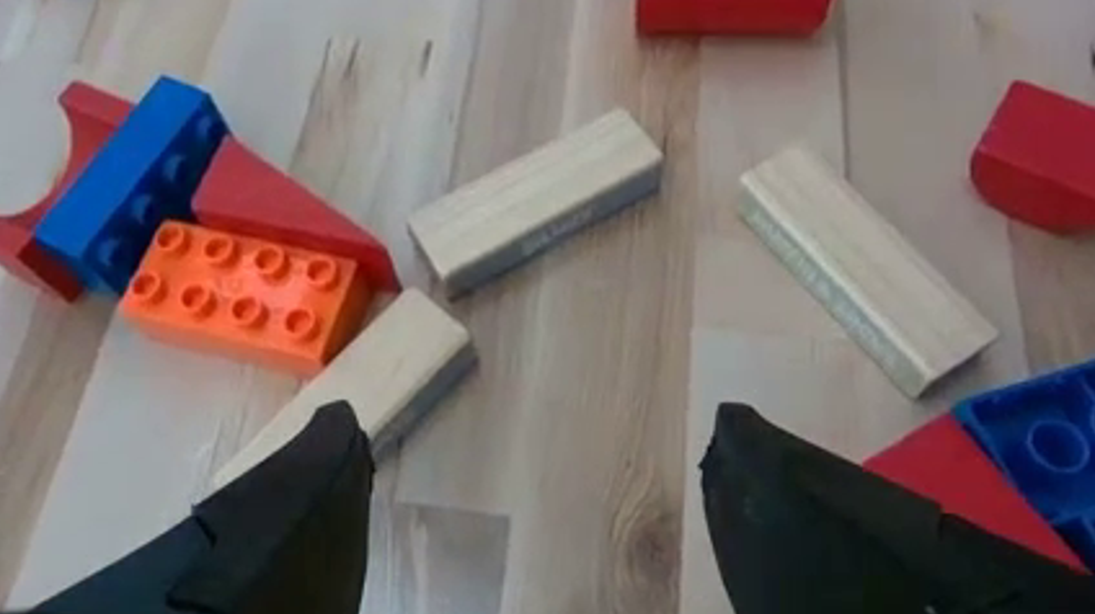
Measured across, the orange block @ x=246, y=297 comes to 3.3 cm.
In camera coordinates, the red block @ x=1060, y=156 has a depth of 22.5 cm.
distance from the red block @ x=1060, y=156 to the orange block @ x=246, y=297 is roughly 22.6 cm
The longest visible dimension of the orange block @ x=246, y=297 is 6.5 cm.
